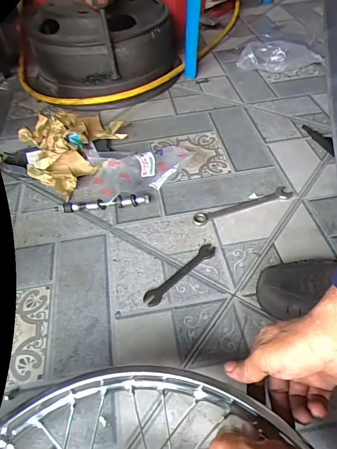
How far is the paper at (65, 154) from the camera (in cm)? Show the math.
Edges: (17, 134), (127, 134)
Real size across the line of sight ≈ 23.2 cm
Size in pixels = 127 - 17 = 110 px
Focal length ≈ 360 px
Distance from the camera = focal length · real size / size in pixels = 360 · 23.2 / 110 = 75.9 cm
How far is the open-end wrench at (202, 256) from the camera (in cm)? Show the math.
Edges: (146, 303), (212, 245)
Real size across the line of sight ≈ 13.8 cm
Size in pixels = √((212 - 146)² + (303 - 245)²) = 88 px
Distance from the camera = focal length · real size / size in pixels = 360 · 13.8 / 88 = 56.5 cm
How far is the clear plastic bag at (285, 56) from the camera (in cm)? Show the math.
Edges: (237, 60), (323, 60)
Real size across the line of sight ≈ 23.9 cm
Size in pixels = 323 - 237 = 86 px
Distance from the camera = focal length · real size / size in pixels = 360 · 23.9 / 86 = 100.0 cm
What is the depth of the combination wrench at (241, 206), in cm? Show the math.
Edges: (193, 221), (291, 191)
Real size across the line of sight ≈ 18.6 cm
Size in pixels = √((291 - 193)² + (221 - 191)²) = 102 px
Distance from the camera = focal length · real size / size in pixels = 360 · 18.6 / 102 = 65.6 cm
